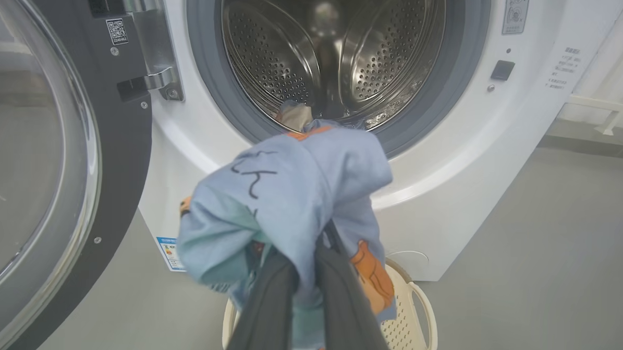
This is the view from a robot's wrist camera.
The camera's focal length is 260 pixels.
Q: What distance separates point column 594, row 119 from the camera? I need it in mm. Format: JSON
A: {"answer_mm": 1174}
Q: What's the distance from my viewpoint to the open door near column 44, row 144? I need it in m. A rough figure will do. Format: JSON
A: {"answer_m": 0.18}
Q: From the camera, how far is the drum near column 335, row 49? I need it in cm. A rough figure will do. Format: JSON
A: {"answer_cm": 57}
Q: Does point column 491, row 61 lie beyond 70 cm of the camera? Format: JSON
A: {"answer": false}
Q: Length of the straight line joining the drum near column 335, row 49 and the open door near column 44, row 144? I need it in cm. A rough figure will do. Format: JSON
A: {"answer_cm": 53}
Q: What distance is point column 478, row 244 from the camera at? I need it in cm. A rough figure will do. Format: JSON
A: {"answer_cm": 64}
